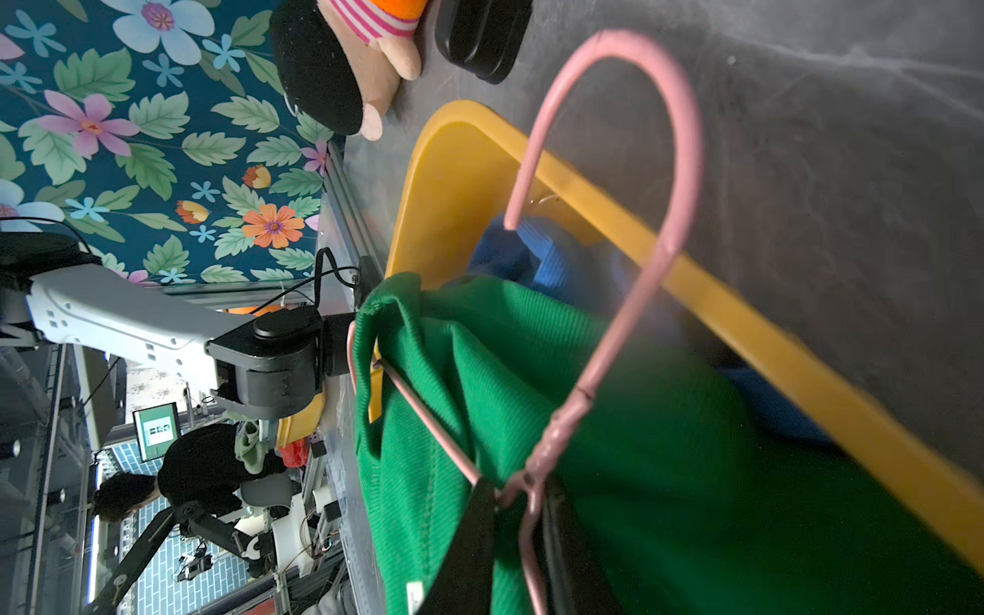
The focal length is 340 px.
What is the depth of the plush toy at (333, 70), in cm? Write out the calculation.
Real span ~ 12.7 cm
Edge pixels: (279, 70), (420, 70)
Span in the image = 420 - 279 = 141 px
Distance = focal length * real span / span in the image = 340 * 12.7 / 141 = 30.6 cm
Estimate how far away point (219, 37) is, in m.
0.413
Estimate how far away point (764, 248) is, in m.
0.127
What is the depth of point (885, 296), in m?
0.105
